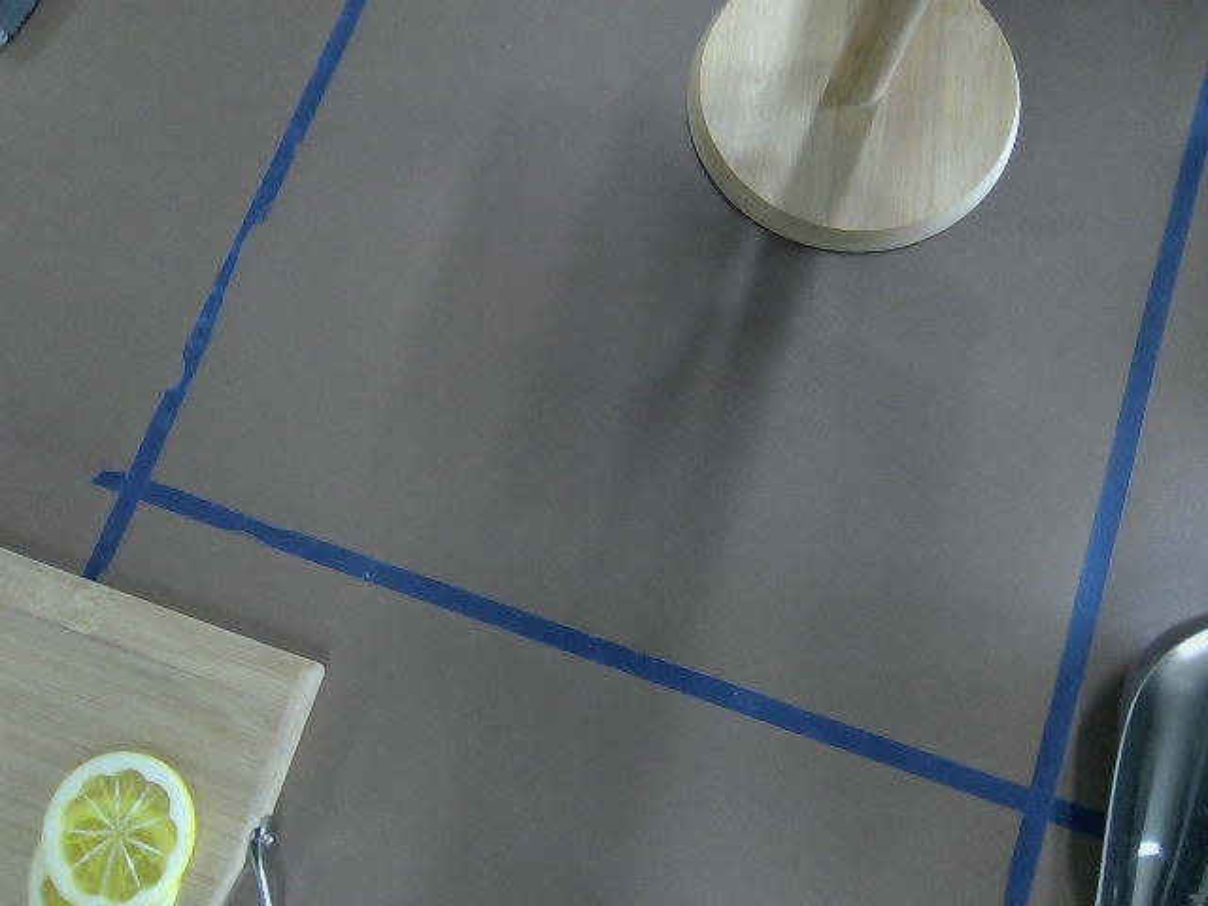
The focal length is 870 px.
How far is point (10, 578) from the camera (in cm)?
36.2
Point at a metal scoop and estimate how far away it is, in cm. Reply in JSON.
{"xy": [1156, 844], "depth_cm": 32.6}
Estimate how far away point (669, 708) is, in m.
0.358
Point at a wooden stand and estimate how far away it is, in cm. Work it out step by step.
Position in the image: (854, 123)
Opposite edges: (689, 125), (1016, 125)
Apparent size = 1016 − 689 = 327 px
Real size ≈ 14.7 cm
Distance = focal length × real size / apparent size = 870 × 14.7 / 327 = 39.1 cm
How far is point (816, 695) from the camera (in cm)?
35.7
